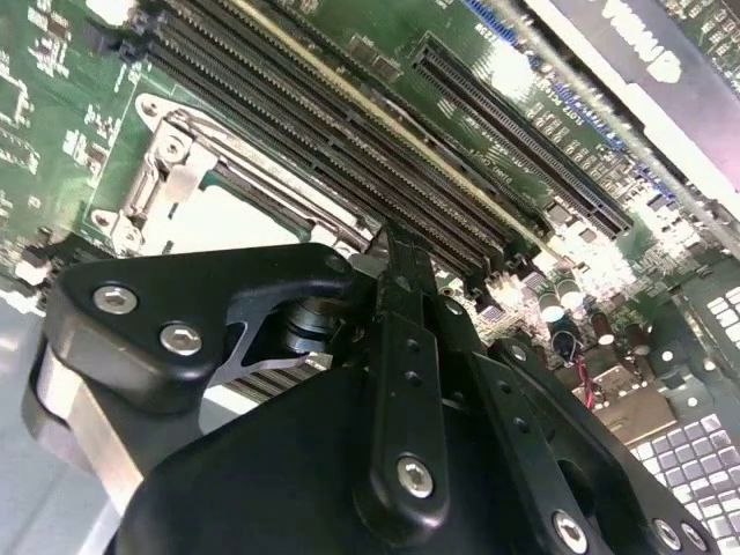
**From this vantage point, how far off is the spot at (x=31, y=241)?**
19.1 cm.

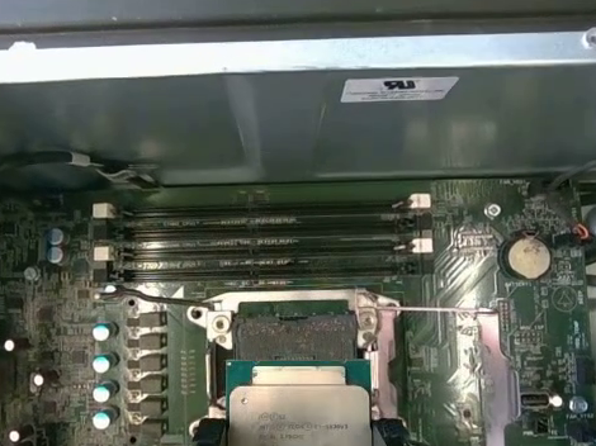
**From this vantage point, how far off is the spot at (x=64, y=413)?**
23.2 cm.

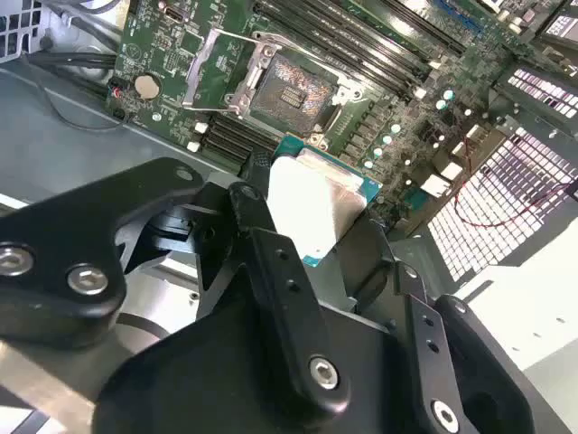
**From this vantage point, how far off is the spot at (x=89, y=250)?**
6.5 cm.

